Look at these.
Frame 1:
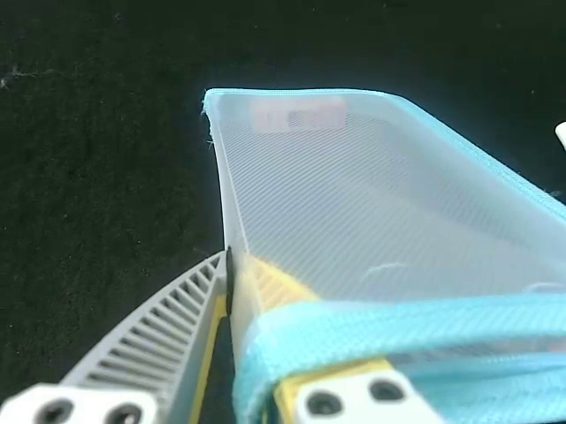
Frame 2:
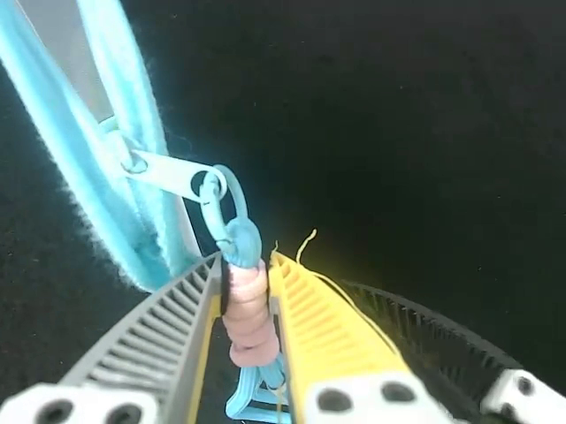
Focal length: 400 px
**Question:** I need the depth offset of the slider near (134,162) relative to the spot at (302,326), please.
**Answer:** 44mm.

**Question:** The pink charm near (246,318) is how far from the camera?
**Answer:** Roughly 137mm.

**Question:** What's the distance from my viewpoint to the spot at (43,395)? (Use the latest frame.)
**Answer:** Somewhere near 72mm.

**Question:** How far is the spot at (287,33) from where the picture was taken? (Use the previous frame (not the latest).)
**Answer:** Looks like 305mm.

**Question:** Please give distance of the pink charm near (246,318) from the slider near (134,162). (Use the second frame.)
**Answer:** I get 68mm.

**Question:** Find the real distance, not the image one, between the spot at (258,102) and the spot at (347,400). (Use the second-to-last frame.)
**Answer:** 225mm or so.

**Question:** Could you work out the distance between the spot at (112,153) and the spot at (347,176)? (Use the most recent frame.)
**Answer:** 193mm or so.

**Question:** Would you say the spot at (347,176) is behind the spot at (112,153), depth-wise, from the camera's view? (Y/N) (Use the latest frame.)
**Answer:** Y

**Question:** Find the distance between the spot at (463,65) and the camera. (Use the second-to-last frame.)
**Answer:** Approximately 300mm.

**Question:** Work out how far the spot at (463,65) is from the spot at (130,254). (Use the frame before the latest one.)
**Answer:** Roughly 269mm.

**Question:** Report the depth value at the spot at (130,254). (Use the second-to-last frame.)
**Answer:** Estimated at 240mm.

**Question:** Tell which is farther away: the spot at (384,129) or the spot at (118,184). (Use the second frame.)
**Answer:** The spot at (384,129) is further away.

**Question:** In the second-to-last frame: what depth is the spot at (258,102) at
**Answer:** Roughly 269mm.

